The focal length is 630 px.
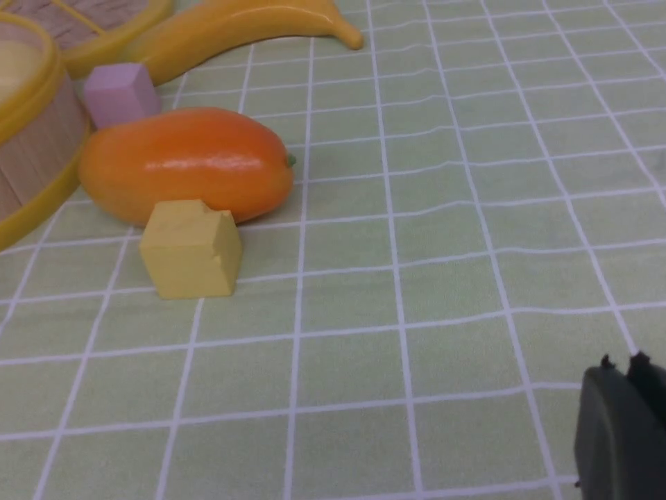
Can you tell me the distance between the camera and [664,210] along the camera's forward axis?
1.041 feet

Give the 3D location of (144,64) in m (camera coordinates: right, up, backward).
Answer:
(-0.137, 0.135, -0.473)

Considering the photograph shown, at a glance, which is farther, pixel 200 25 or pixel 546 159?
pixel 200 25

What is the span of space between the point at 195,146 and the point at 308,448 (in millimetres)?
162

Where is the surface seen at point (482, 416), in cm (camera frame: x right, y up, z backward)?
(6.0, -6.7, -24.8)

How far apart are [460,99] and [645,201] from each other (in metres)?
0.15

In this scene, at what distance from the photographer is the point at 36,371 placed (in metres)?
0.30

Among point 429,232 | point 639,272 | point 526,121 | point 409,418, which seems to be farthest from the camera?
point 526,121

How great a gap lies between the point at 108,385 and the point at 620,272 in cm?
24.1

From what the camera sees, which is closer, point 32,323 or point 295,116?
point 32,323

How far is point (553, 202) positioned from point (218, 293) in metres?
0.18

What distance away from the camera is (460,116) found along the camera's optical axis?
0.41m

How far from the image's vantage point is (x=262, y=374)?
279mm

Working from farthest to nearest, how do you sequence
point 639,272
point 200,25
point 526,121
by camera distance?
point 200,25 → point 526,121 → point 639,272

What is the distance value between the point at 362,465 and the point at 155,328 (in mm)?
126

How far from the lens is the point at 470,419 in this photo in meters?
0.25

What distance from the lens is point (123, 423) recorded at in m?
0.27

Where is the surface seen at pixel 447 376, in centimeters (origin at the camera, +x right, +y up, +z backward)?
(4.8, -5.4, -26.4)

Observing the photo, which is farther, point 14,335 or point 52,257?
point 52,257

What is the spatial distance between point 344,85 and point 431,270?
200mm

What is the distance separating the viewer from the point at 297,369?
278 mm

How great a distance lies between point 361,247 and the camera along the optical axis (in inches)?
12.99

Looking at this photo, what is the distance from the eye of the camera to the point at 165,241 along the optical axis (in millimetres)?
301
